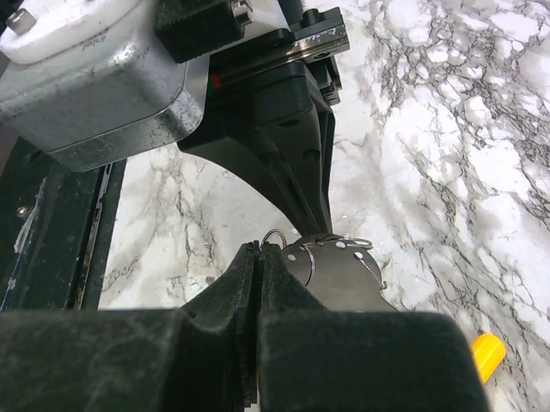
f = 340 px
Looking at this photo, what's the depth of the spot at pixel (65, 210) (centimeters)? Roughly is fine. 35 cm.
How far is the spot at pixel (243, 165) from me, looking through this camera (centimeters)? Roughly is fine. 16 cm.
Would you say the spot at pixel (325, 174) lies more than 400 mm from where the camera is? No.
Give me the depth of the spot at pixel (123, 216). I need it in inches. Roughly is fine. 13 in.
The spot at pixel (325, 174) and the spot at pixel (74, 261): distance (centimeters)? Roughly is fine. 26 cm.
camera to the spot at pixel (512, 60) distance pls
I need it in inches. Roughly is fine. 14 in.
